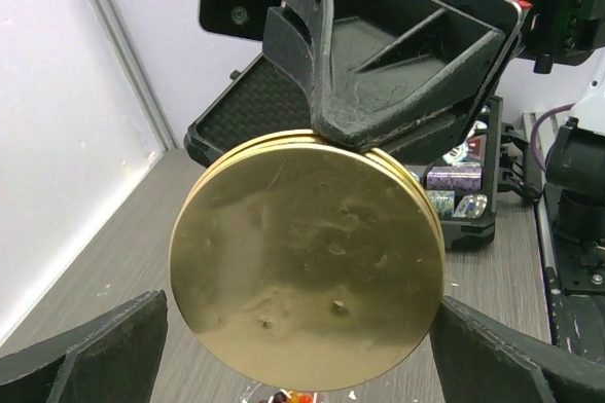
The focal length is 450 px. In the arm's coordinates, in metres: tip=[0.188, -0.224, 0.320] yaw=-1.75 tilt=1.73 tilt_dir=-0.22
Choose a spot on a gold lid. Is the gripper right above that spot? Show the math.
Gold lid: at (309, 242)
Going straight down, the gripper lands at: (296, 302)
Offset right in the picture ≈ 0.011 m
Offset up in the picture ≈ -0.004 m
Picture right, in the arm's axes = (cos(yaw), sin(yaw)) = (cos(-1.75), sin(-1.75)) = (-0.178, -0.984)
Picture up, in the arm's axes = (-sin(yaw), cos(yaw)) = (0.984, -0.178)
Move = offset right · picture right + offset up · picture up = 0.011 · (-0.178, -0.984) + (-0.004) · (0.984, -0.178) = (-0.006, -0.010) m
Target = tip + move = (0.188, -0.224) + (-0.006, -0.010) = (0.182, -0.234) m
Length of the move = √((-0.006)² + (-0.010)²) = 0.012 m
Lined up (within 0.02 m)? 0.012 < 0.02, so yes
